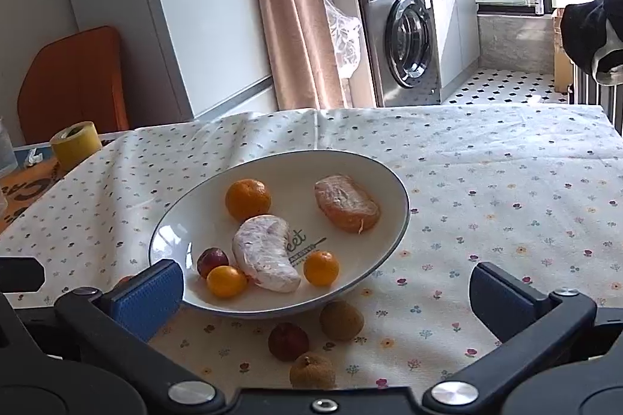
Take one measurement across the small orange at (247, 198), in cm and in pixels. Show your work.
Actual span ≈ 4.1 cm
Edge pixels: (226, 206), (268, 191)
Span in the image = √((268 − 226)² + (206 − 191)²) = 45 px
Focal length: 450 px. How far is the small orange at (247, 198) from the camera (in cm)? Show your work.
Depth = focal length × actual span ÷ span in the image = 450 × 4.1 ÷ 45 = 41.0 cm
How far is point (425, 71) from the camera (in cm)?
215.9
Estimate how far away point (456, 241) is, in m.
0.34
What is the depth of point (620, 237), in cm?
29.3
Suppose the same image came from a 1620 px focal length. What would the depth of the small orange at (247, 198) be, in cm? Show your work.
Depth = focal length × actual span ÷ span in the image = 1620 × 4.1 ÷ 45 = 147.6 cm
